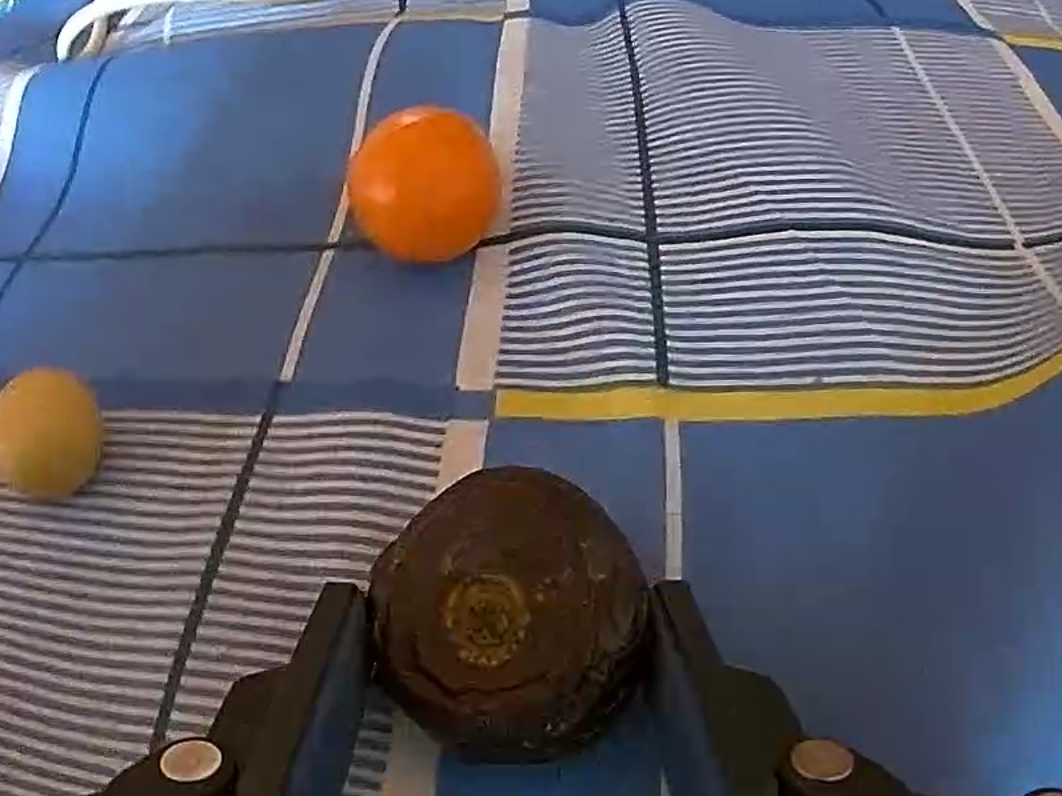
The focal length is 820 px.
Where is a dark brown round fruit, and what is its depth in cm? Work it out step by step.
Location: (508, 600)
Opposite edges: (419, 722), (605, 515)
Apparent span = sqrt((605 - 419)^2 + (722 - 515)^2) = 278 px
Real span: about 3.9 cm
Depth = focal length * real span / apparent span = 820 * 3.9 / 278 = 11.5 cm
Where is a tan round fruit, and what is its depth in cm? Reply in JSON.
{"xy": [42, 426], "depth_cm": 14.3}
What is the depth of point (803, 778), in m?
0.075
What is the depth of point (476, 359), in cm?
16.8
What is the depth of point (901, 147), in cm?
19.9
